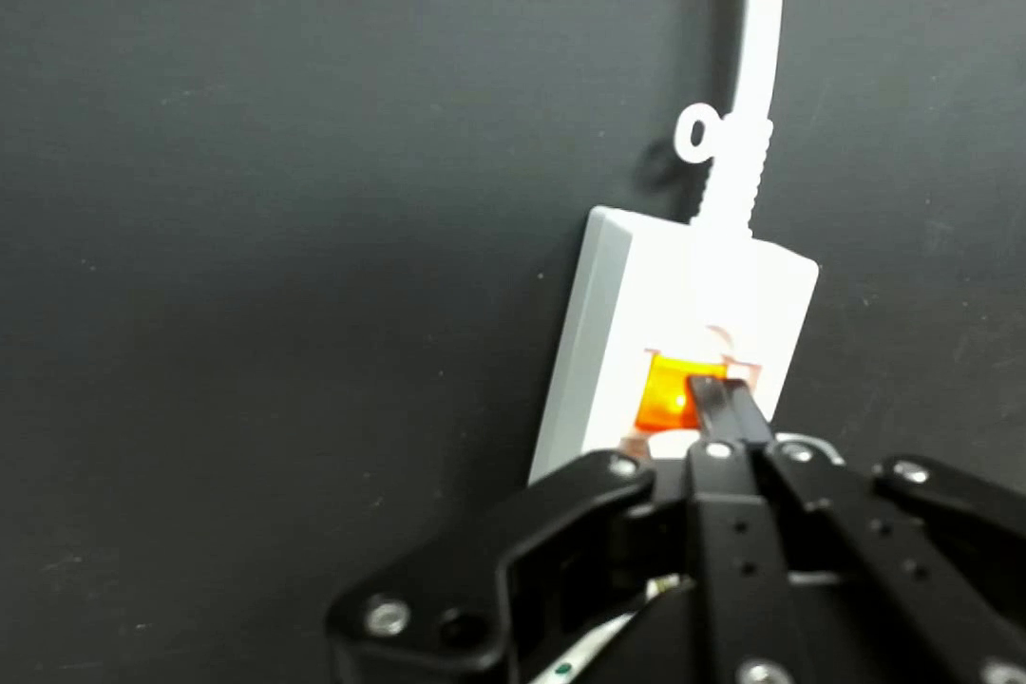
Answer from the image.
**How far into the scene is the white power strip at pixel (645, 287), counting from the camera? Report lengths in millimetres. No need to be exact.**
Roughly 157 mm.

